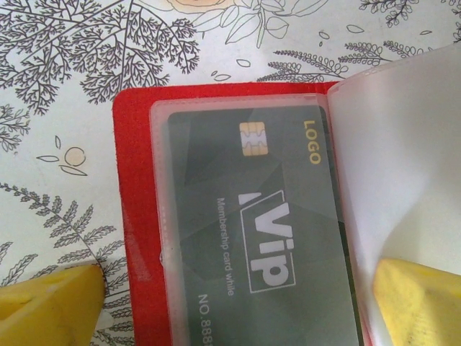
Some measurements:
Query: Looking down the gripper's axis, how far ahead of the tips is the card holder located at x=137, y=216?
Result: Around 1.1 centimeters
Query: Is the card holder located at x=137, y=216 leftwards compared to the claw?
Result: Yes
